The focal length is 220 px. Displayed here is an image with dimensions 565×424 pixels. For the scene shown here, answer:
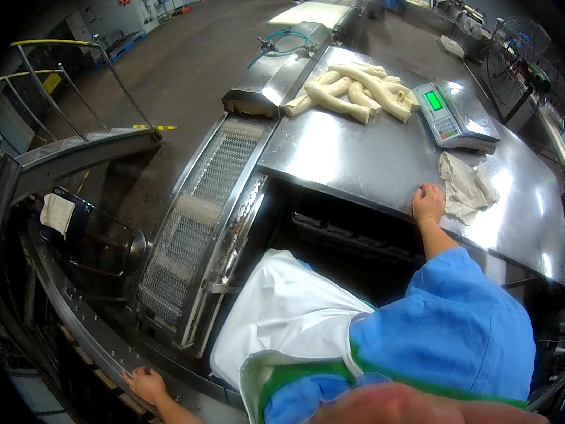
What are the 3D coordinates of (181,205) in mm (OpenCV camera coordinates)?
(-287, -19, 571)

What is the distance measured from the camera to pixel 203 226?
21.23 inches

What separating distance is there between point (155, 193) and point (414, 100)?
1.84 metres

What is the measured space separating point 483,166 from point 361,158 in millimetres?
474

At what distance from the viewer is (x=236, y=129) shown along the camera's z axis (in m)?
0.66

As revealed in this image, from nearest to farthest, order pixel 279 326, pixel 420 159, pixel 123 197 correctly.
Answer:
pixel 279 326
pixel 420 159
pixel 123 197

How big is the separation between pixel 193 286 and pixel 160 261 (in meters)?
0.13

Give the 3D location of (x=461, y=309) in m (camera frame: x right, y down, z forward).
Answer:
(0.173, 0.096, 0.141)

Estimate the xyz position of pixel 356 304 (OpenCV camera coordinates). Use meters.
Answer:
(0.177, 0.225, 0.472)

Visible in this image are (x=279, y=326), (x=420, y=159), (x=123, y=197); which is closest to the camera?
(x=279, y=326)

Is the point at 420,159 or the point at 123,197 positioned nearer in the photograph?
the point at 420,159

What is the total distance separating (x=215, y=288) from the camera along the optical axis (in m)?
0.52

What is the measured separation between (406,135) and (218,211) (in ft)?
2.09

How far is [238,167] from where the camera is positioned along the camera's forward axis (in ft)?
1.94

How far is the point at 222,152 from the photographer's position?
0.63 meters

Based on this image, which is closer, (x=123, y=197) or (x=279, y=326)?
(x=279, y=326)

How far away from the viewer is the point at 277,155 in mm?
592

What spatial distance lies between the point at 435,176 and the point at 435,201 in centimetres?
14.6

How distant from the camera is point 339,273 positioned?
4.092 ft

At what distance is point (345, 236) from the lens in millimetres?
684

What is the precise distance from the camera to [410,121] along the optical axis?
2.055 ft

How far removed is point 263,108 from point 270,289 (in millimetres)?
542
